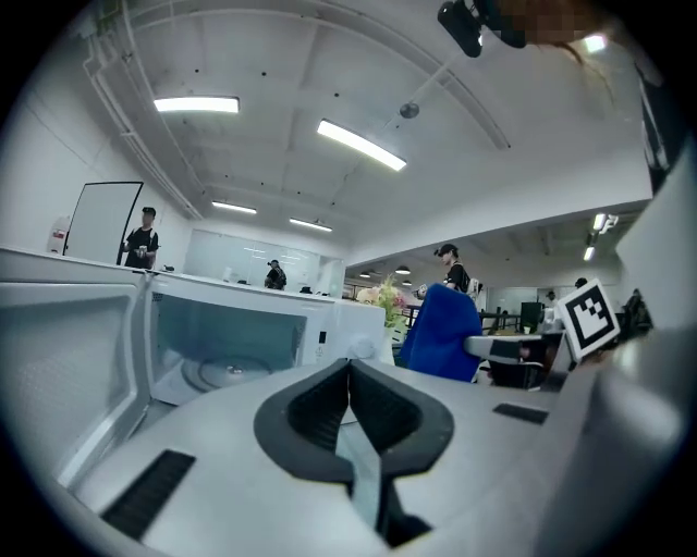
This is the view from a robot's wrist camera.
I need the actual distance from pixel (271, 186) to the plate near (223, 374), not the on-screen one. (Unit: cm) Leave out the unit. 493.4
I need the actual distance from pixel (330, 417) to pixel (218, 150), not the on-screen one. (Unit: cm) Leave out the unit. 472.2
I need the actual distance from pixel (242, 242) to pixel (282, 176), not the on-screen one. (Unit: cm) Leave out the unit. 238.8
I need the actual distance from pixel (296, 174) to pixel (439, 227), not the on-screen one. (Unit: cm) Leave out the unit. 340.3
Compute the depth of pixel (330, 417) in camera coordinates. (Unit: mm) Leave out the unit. 80
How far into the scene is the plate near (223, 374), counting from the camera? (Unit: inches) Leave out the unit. 11.6
